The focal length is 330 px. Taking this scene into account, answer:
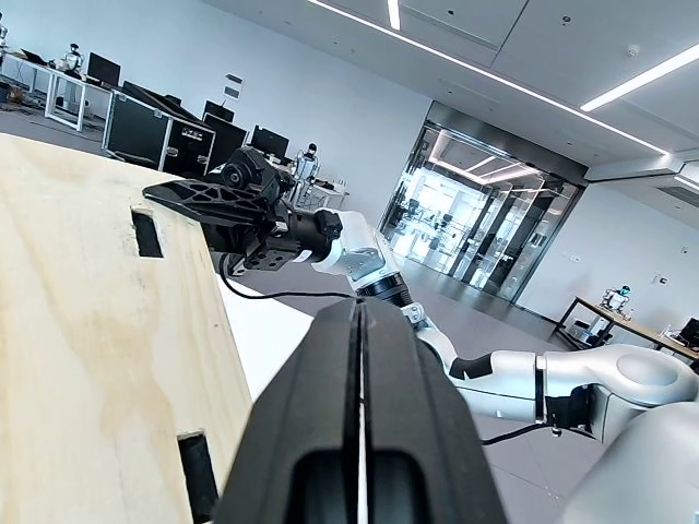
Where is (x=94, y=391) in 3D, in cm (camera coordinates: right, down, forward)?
(-11.3, 4.5, 14.2)

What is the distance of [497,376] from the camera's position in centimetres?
37.8

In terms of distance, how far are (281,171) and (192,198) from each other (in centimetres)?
9.6

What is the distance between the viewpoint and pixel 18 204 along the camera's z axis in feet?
0.583

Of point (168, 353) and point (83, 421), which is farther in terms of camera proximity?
point (168, 353)

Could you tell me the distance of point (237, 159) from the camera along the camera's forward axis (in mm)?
324

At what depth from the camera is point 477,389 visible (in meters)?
0.383

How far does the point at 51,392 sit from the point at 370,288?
316 mm

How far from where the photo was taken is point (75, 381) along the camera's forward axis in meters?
0.140

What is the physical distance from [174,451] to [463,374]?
1.072ft

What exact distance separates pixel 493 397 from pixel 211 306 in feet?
1.042

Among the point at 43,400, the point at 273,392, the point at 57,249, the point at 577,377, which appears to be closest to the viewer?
the point at 273,392

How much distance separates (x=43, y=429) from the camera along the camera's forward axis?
0.404ft

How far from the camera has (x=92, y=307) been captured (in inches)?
6.55

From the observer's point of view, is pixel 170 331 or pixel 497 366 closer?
pixel 170 331

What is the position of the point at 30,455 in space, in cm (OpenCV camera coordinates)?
(-11.7, 6.1, 11.6)

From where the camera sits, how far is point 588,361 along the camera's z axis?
353mm
